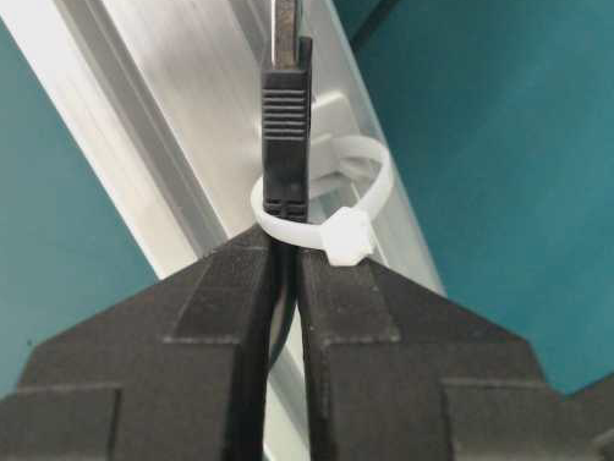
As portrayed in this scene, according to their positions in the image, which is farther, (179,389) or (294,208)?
(294,208)

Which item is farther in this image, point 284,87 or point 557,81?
point 557,81

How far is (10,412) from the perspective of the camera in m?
0.069

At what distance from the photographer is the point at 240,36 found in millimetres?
167

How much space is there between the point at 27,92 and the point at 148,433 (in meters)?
0.145

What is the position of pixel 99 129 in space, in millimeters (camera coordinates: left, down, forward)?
(45, -22, 171)

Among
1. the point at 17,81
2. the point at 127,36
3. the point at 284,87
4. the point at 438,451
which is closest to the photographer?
the point at 438,451

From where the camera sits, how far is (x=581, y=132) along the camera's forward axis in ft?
0.722

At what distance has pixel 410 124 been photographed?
0.212 m

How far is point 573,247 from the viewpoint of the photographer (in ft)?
0.778

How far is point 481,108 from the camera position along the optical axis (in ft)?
0.697

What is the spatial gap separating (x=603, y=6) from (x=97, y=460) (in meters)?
0.184

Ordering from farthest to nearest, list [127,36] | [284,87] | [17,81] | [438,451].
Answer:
[17,81] → [127,36] → [284,87] → [438,451]

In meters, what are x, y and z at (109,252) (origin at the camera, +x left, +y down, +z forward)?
(0.054, 0.006, 0.215)

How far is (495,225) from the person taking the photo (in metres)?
0.230

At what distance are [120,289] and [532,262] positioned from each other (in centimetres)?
12.0

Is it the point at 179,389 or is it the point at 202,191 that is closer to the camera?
the point at 179,389

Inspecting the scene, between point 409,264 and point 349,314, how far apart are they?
0.098 meters

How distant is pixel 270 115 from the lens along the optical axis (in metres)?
0.139

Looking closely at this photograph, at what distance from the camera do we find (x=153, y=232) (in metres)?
0.183

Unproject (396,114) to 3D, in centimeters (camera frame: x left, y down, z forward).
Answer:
(-2.4, -3.1, 21.0)

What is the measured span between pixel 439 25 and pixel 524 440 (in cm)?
15.0

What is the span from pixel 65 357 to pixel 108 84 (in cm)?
10.1
